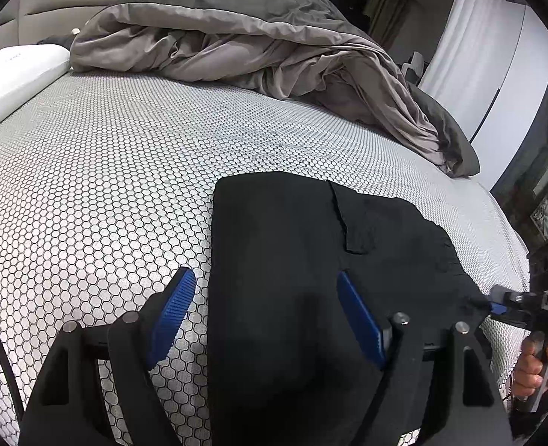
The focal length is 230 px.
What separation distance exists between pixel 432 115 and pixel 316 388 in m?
0.813

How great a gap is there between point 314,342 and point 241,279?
0.065 m

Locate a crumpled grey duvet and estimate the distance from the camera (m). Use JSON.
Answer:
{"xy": [253, 48], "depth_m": 0.394}

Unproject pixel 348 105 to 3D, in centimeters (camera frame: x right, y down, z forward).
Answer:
(20.2, -31.3, 54.4)

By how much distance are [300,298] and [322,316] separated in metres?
0.021

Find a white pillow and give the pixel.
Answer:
[13, 74]

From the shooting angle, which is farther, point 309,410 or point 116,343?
point 309,410

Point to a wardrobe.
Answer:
(497, 67)

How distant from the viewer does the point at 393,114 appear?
0.511 m

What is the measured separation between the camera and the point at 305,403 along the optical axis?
0.107m

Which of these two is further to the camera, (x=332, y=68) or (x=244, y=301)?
(x=332, y=68)

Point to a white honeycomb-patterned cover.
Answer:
[103,183]

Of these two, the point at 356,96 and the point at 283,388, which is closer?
the point at 283,388

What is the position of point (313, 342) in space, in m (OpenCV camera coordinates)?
(0.026, 0.078, 0.136)

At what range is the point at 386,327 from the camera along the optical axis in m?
0.074

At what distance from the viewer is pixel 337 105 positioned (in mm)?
550

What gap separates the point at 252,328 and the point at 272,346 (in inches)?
0.68

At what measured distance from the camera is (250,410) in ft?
0.320

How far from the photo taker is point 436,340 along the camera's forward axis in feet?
0.213

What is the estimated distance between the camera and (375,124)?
578 mm

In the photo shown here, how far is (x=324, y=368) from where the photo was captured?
125 mm
